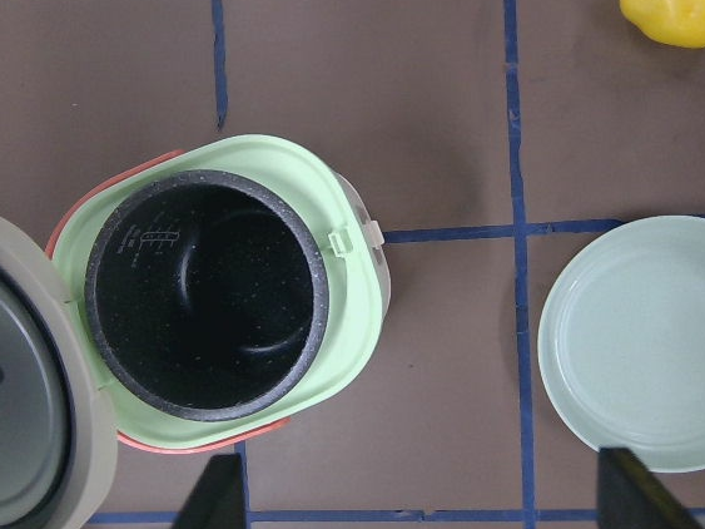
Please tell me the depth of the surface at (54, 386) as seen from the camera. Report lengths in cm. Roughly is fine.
32 centimetres from the camera.
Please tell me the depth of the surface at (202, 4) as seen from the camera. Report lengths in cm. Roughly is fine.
50 centimetres from the camera.
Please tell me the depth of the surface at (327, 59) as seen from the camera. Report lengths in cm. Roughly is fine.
48 centimetres from the camera.
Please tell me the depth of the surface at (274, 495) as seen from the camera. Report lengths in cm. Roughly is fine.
52 centimetres from the camera.
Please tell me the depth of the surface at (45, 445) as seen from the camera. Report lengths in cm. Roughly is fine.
32 centimetres from the camera.
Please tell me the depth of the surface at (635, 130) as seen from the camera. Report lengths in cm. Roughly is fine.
45 centimetres from the camera.
